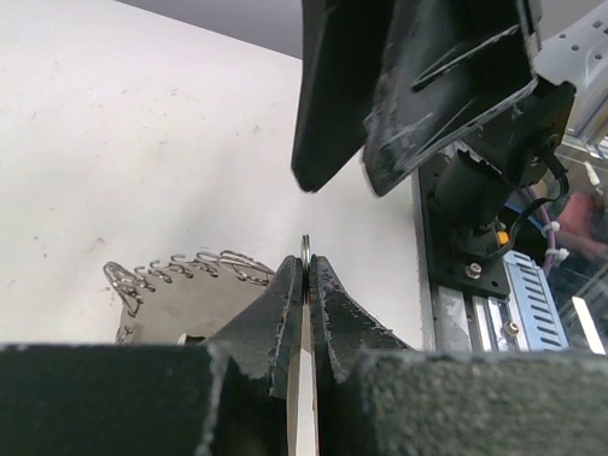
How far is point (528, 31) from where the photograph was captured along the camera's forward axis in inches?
6.68

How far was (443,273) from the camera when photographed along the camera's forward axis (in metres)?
0.389

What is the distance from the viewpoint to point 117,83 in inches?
18.34

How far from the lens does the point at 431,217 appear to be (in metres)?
0.434

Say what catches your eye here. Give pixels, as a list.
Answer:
- keyring (129, 287)

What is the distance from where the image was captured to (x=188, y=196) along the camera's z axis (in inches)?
14.97

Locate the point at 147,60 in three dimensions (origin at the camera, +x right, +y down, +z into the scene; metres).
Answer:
(-0.173, -0.185, 0.515)

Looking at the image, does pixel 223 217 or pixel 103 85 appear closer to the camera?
pixel 223 217

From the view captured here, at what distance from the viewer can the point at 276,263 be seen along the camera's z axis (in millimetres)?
353

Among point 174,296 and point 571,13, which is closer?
point 174,296

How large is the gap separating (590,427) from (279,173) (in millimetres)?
410

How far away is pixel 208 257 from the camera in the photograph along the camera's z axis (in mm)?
339

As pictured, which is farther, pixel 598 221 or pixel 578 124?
pixel 578 124

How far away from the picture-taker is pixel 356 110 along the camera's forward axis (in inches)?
7.13

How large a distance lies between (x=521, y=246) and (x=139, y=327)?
367mm

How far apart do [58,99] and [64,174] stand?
4.17 inches

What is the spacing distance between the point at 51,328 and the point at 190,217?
126mm

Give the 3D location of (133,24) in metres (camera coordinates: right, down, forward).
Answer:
(-0.209, -0.248, 0.566)
